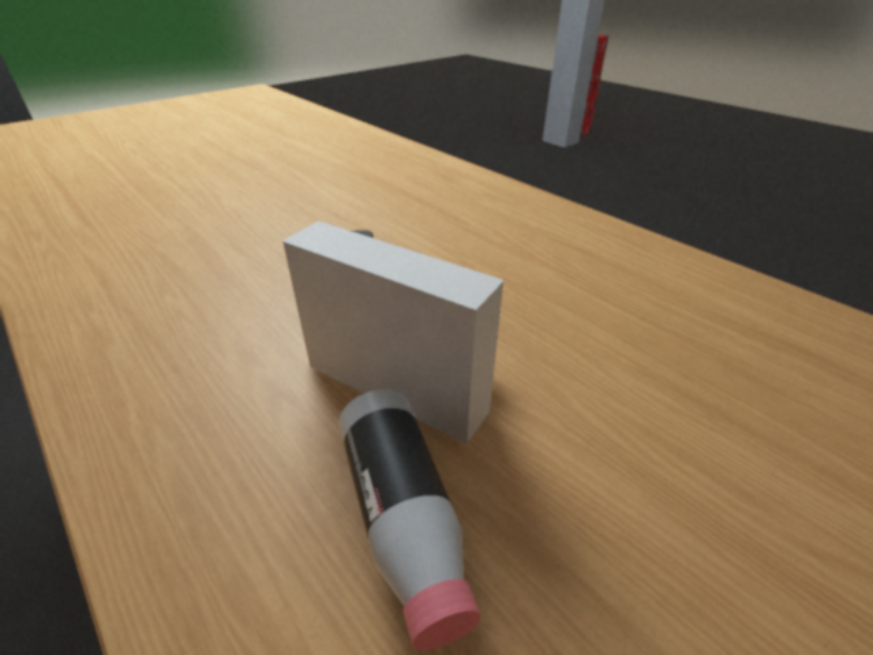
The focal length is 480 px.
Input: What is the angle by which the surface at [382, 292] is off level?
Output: 90 degrees
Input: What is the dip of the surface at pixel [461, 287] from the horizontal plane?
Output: 0 degrees
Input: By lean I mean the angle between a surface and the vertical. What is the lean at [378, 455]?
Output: 70 degrees
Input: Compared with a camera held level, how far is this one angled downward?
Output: 38 degrees
